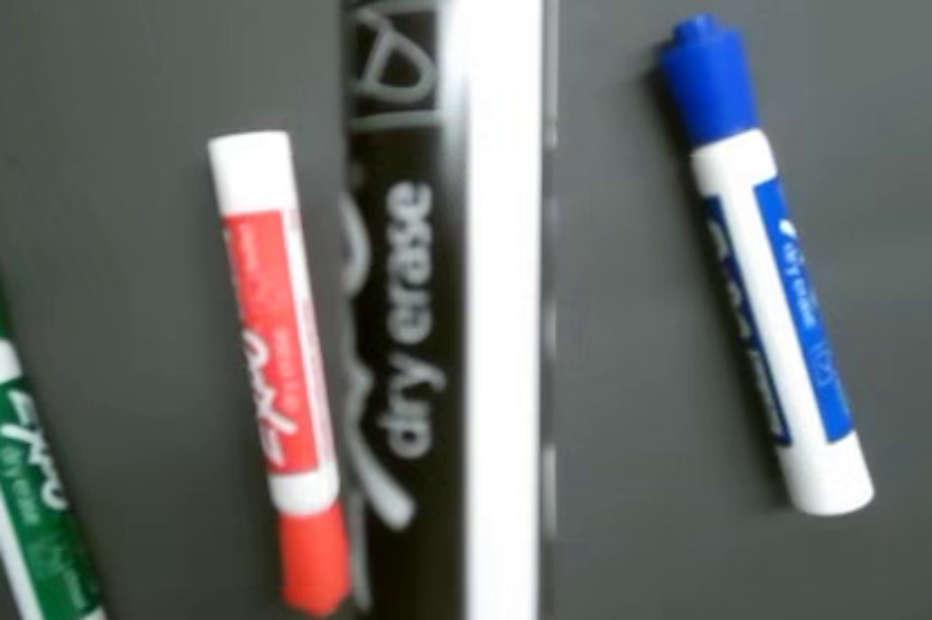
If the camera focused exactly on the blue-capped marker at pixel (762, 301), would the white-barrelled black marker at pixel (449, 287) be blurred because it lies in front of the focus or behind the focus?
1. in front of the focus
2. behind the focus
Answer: 1.
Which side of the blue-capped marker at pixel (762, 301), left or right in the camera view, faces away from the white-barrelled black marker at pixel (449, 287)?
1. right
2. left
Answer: 1.
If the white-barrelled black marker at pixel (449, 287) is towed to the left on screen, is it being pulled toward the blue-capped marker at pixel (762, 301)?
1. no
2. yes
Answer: 1.
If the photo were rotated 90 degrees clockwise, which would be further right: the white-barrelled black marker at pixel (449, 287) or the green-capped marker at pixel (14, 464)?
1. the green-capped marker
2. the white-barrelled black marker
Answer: 2.
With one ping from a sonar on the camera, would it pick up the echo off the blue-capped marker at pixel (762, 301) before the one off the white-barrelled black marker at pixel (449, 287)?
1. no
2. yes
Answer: 1.
